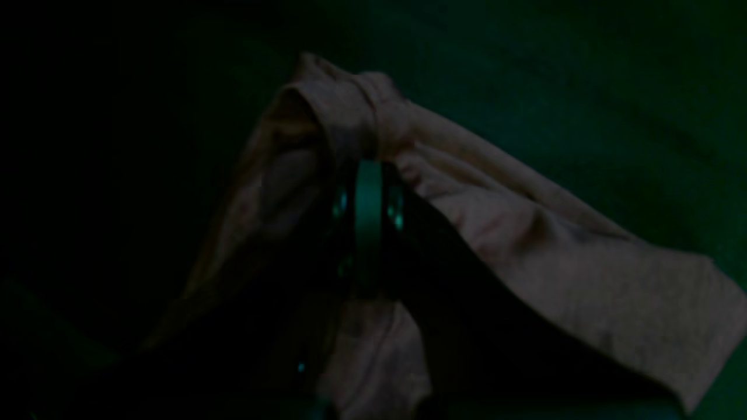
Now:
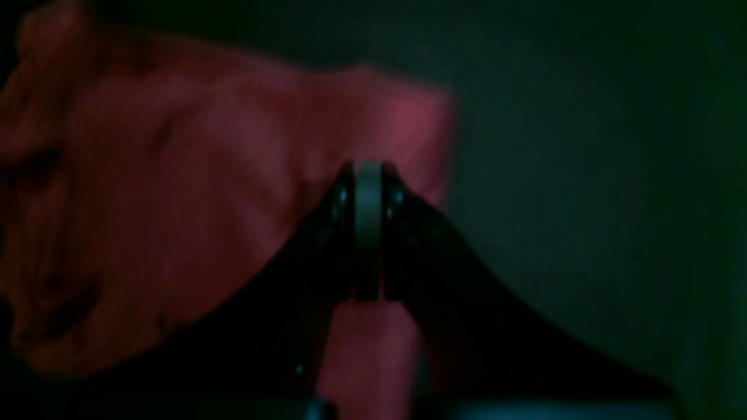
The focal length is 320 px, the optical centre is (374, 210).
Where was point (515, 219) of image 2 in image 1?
[715, 389]
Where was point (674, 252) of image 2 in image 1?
out of view
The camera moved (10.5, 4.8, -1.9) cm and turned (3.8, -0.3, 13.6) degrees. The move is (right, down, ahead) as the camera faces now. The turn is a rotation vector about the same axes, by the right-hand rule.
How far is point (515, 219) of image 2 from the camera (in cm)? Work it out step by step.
In image 1: (715, 389)
Lens distortion: too large to triangulate
Depth by eye: about 15.7 cm
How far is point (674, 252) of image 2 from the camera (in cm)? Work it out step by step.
In image 1: out of view, so can't triangulate
Depth by eye: about 15.3 cm
